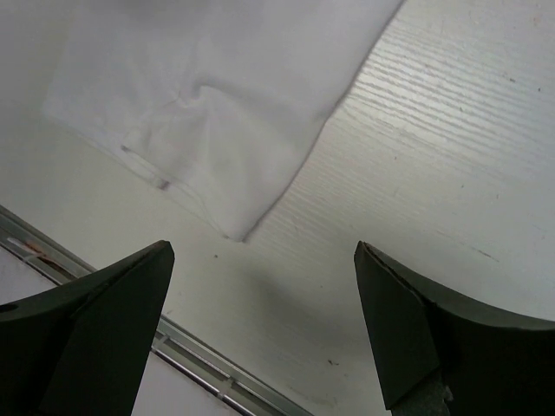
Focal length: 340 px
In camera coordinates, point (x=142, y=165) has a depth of 25 cm.
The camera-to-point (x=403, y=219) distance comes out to 20 cm.
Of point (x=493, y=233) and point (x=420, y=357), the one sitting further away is point (x=493, y=233).
